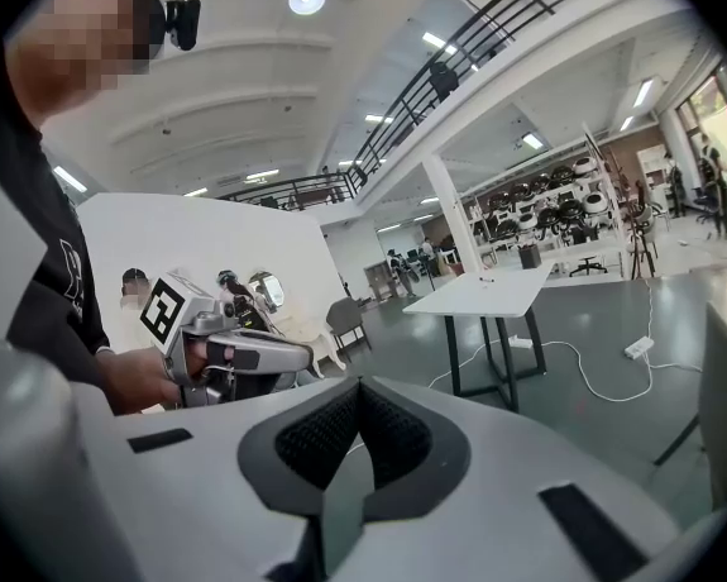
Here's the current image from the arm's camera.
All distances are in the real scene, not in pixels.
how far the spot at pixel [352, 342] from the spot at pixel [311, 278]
3.7 ft

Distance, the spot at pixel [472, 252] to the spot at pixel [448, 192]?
3.3 ft

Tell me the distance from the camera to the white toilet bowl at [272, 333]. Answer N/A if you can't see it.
N/A

